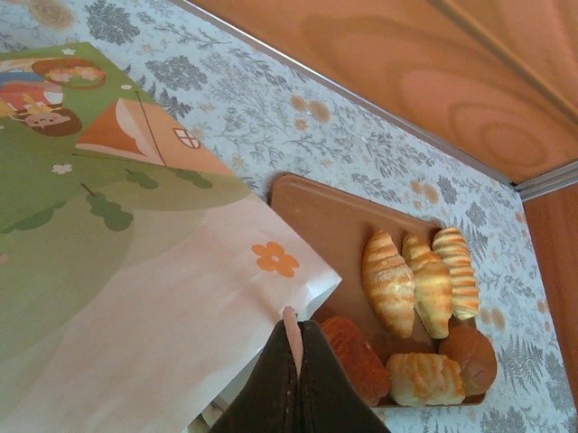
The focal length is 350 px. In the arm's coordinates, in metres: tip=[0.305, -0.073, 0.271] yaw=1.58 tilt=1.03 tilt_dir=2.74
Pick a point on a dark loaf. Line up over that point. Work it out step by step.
Dark loaf: at (357, 356)
Spot straight below the gripper: (201, 353)
Offset right in the picture ≈ 0.227 m
Offset up in the picture ≈ 0.014 m
Picture right, in the arm's axes = (cos(yaw), sin(yaw)) = (cos(1.58), sin(1.58)) = (-0.009, 1.000)
Picture up, in the arm's axes = (-sin(yaw), cos(yaw)) = (-1.000, -0.009)
Move = offset right × picture right + offset up × picture up = 0.227 × (-0.009, 1.000) + 0.014 × (-1.000, -0.009) = (-0.016, 0.227) m
Target = tip + move = (0.305, -0.073) + (-0.016, 0.227) = (0.289, 0.154) m
Length of the move = √((-0.016)² + 0.227²) = 0.228 m
Already lined up (within 0.02 m)? 0.228 ≥ 0.02, so no
